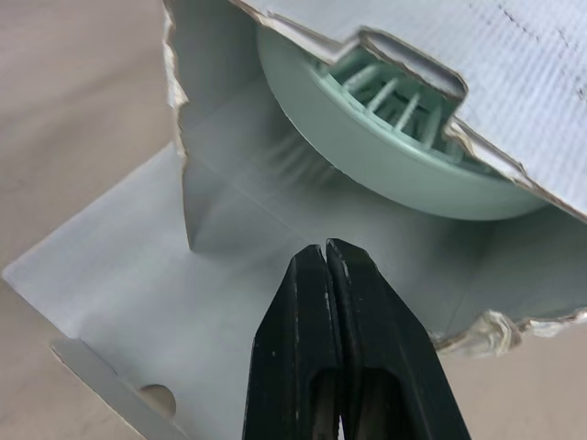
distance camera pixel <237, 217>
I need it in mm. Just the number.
154
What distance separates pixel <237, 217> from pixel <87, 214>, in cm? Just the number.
6.0
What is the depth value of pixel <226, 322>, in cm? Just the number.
13.2
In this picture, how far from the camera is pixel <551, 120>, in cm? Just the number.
8.5
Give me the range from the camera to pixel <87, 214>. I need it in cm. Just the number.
14.4
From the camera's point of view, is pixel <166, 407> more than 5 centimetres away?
Yes.
